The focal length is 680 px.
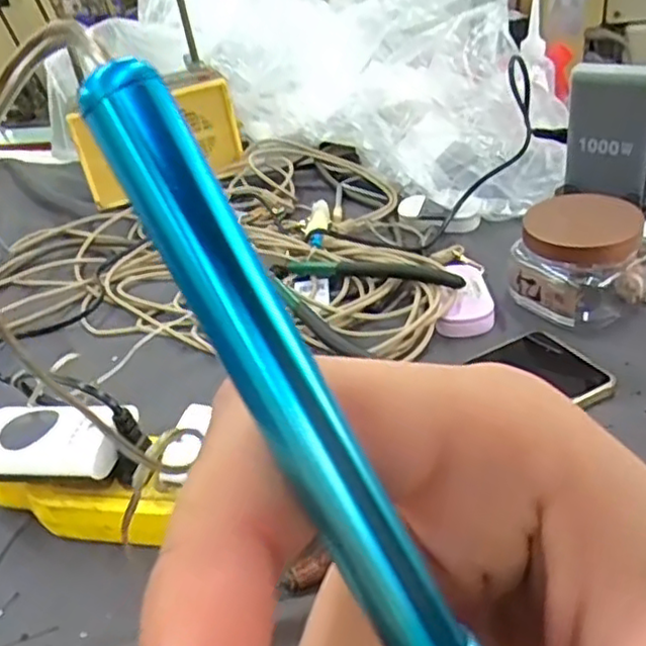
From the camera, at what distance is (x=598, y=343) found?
48.3cm

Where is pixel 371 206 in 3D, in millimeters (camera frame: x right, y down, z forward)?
(53, -126, 728)

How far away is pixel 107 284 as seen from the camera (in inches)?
25.56

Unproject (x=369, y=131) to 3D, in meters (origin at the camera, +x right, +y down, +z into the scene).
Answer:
(0.051, -0.210, 0.736)

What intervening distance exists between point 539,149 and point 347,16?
31.4cm

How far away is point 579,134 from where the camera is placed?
1.997 feet

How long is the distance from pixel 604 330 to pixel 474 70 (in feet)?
1.067

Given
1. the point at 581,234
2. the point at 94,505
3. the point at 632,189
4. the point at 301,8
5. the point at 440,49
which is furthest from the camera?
the point at 301,8

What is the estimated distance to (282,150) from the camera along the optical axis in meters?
0.784

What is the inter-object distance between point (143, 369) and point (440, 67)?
1.449 feet

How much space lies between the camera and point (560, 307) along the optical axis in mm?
502

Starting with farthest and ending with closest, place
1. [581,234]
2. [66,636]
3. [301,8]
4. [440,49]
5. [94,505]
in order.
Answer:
[301,8], [440,49], [581,234], [94,505], [66,636]

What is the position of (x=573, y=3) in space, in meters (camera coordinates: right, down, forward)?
(0.330, -0.420, 0.874)

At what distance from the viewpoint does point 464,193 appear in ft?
2.157

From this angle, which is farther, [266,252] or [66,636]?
[266,252]

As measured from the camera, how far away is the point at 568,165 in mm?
639

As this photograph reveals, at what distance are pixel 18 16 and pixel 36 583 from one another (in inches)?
48.79

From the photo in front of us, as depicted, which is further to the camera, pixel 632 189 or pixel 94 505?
pixel 632 189

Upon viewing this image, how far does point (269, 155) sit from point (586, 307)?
421 mm

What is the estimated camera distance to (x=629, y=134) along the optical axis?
23.11 inches

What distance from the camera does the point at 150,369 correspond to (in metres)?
0.538

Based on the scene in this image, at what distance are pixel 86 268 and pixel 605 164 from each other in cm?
51.5

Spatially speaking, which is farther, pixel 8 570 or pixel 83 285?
pixel 83 285
